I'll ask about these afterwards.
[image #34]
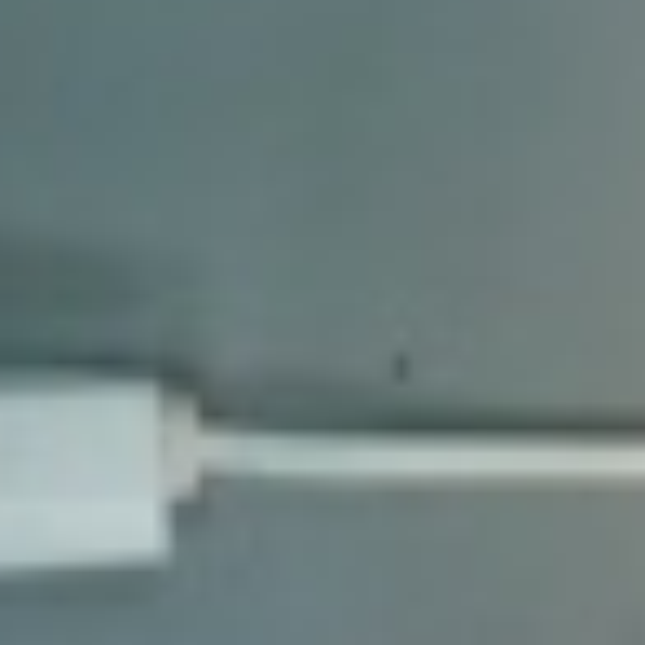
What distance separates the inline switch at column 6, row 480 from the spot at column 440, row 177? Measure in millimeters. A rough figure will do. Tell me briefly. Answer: 83 mm
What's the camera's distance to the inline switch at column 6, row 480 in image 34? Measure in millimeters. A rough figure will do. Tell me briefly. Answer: Somewhere near 314 mm.
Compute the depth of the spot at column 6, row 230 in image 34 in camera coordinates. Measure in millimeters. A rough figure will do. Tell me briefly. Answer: Approximately 328 mm.
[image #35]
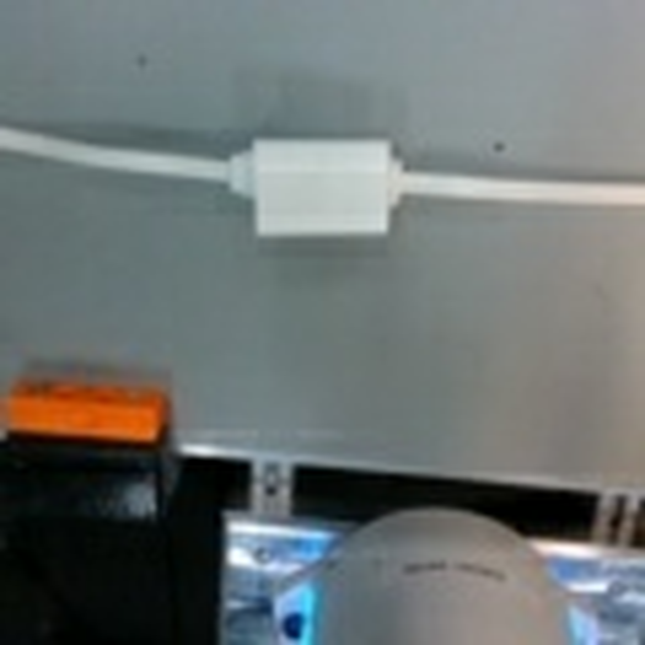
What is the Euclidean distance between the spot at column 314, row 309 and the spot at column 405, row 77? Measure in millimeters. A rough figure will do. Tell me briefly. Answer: 88 mm
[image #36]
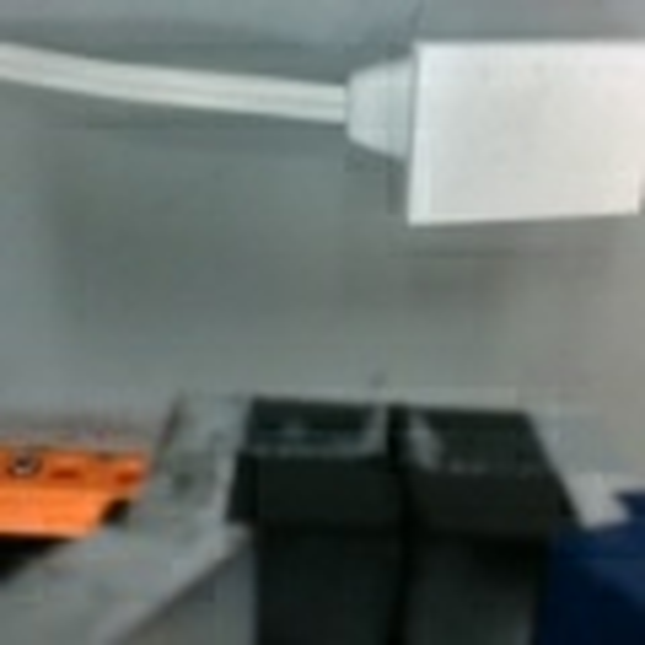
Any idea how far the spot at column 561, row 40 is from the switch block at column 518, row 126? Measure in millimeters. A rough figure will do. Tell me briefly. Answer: My estimate is 29 mm.
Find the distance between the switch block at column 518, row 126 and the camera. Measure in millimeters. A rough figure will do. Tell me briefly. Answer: It's roughly 141 mm from the lens.
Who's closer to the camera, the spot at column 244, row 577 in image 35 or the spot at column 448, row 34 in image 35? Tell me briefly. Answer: I'd say the spot at column 448, row 34 in image 35.
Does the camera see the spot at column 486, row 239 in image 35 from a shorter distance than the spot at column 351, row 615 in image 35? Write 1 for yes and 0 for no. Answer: 1
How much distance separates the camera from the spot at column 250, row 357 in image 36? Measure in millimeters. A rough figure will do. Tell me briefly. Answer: Its depth is about 191 mm.
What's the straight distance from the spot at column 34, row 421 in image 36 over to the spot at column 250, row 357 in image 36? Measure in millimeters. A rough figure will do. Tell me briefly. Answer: About 57 mm, straight-line.
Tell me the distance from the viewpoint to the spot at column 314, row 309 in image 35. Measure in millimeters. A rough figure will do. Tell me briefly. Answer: The depth is 305 mm.
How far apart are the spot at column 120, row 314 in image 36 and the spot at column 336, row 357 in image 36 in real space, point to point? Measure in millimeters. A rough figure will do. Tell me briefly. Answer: Around 50 mm.
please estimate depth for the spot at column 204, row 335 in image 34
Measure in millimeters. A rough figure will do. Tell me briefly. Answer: 330 mm, roughly.
